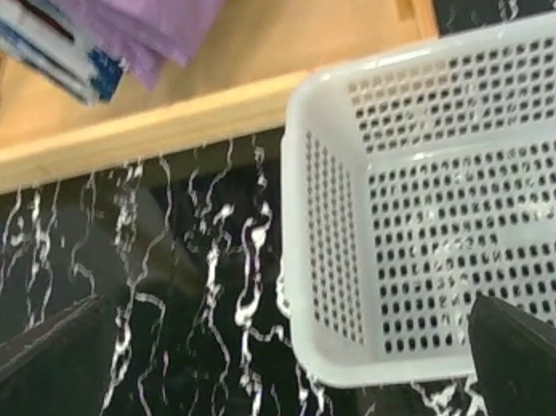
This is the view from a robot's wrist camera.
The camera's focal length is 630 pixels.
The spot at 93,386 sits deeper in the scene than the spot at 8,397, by 3.9 centimetres.
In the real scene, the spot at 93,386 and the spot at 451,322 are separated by 39.9 centimetres, point to point.
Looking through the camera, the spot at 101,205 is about 67.3 centimetres away.
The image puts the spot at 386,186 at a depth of 56.5 centimetres.
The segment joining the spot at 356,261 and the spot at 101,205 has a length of 29.8 centimetres.
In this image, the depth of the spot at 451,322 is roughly 48.9 centimetres.
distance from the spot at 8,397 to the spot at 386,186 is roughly 49.2 centimetres
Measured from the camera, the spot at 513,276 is 49.8 centimetres away.
